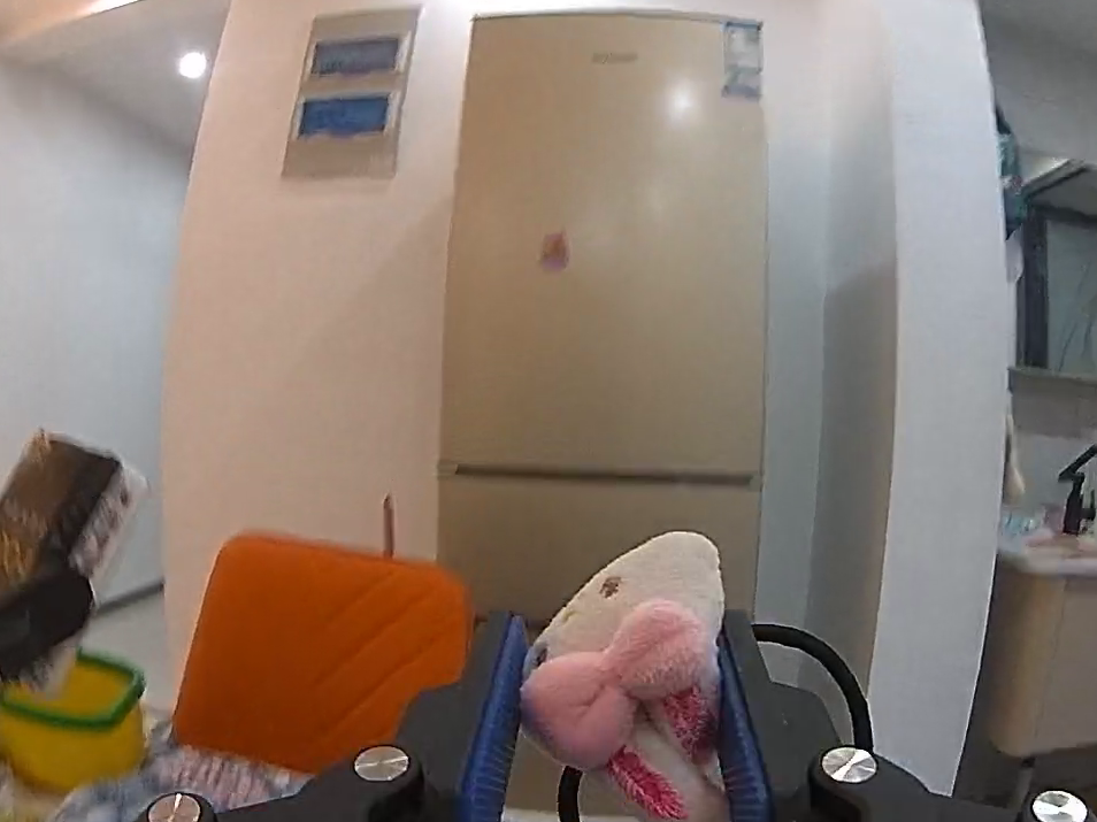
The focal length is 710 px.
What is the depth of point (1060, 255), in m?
1.569
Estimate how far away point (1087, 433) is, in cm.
159.7
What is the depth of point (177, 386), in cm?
160.2
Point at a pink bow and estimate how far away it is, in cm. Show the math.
Location: (581, 701)
Edge pixels: (522, 699), (715, 672)
Size in pixels = √((715 − 522)² + (699 − 672)²) = 195 px
Actual size ≈ 2.8 cm
Distance = focal length × actual size ÷ size in pixels = 710 × 2.8 ÷ 195 = 10.2 cm
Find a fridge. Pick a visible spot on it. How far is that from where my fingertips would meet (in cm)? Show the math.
Where the fingertips would meet: at (621, 641), depth ≈ 12.9 cm
Fridge: at (606, 223), depth ≈ 109.3 cm
Forward = object depth − fingertip depth = 109.3 − 12.9 = 96.4 cm
Right of the fingertips ≈ -1.6 cm
Down from the fingertips ≈ -39.3 cm
Total distance = √(forward² + right² + down²) = √(96.4² + (-1.6)² + (-39.3)²) = 104.1 cm
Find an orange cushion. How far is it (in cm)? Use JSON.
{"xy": [313, 648], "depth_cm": 63.9}
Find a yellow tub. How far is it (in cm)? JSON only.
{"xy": [70, 737], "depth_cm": 37.0}
